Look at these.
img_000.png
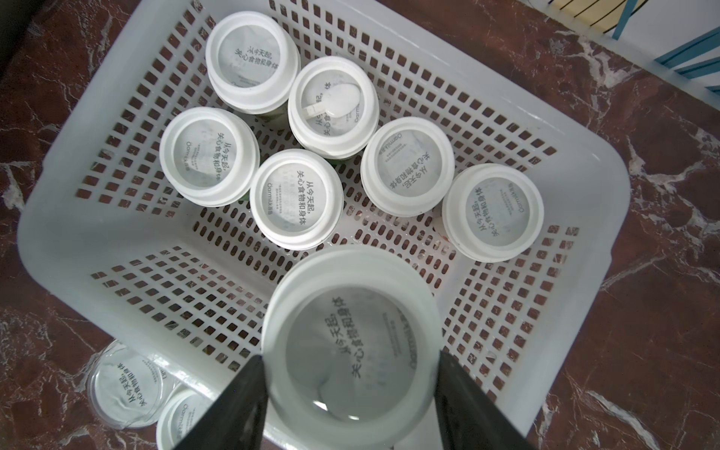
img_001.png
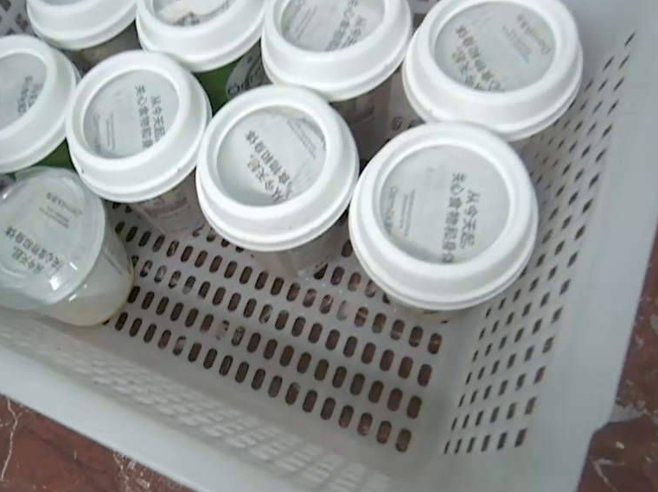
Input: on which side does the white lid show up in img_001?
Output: Right
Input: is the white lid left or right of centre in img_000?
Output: Left
